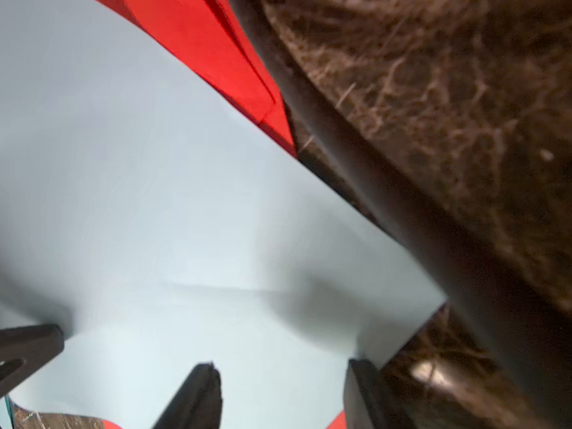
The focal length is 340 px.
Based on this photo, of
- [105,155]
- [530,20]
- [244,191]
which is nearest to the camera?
[530,20]

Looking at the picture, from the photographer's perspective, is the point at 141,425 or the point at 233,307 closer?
the point at 233,307

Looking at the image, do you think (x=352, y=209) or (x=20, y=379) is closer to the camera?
(x=352, y=209)

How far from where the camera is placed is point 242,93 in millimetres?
97

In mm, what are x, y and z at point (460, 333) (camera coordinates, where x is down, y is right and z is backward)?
(26, 41, -82)

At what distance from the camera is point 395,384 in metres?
0.10

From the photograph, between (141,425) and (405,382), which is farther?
(141,425)

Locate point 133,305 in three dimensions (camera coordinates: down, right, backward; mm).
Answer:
(34, -63, -140)

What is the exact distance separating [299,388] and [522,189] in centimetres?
8.6

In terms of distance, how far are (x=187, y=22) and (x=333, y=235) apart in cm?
7.4

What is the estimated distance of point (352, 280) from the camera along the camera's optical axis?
9.5 centimetres

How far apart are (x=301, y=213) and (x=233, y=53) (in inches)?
1.88

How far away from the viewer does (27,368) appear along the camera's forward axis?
13.2 centimetres

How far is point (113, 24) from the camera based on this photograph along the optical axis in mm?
110

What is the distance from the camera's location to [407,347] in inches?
3.59

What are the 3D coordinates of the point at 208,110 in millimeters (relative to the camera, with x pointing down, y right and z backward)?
(-30, -24, -103)

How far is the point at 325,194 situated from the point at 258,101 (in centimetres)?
3.1

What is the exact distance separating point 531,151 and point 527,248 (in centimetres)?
1.9

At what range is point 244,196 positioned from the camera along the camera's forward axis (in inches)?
4.15

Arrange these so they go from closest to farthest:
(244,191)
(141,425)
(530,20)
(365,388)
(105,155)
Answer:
(530,20), (365,388), (244,191), (105,155), (141,425)

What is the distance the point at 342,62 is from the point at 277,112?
22 millimetres

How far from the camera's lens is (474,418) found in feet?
0.28

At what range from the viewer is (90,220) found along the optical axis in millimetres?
134
